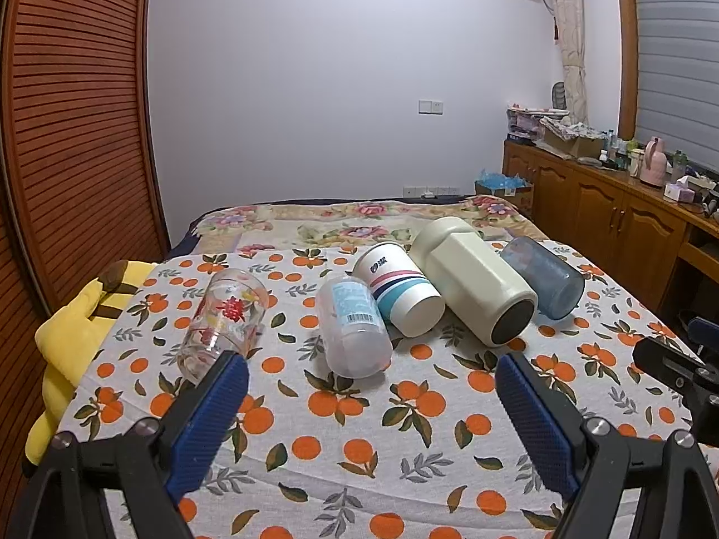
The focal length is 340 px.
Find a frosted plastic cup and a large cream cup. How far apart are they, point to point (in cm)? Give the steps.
Frosted plastic cup: pixel (353, 320), depth ≈ 26.6 cm
Large cream cup: pixel (473, 278), depth ≈ 31.0 cm
Gap in the image plane ≈ 11.3 cm
Depth gap = 31.0 - 26.6 = 4.4 cm
Total distance = √(gap in the image plane² + depth gap²) = √(11.3² + 4.4²) = 12.1 cm
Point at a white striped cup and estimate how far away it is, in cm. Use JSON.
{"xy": [404, 290], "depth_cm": 31.4}
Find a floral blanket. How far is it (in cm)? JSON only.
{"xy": [353, 221], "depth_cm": 134.7}
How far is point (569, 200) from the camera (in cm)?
166.3
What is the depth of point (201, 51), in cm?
163.6
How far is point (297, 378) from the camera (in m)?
0.276
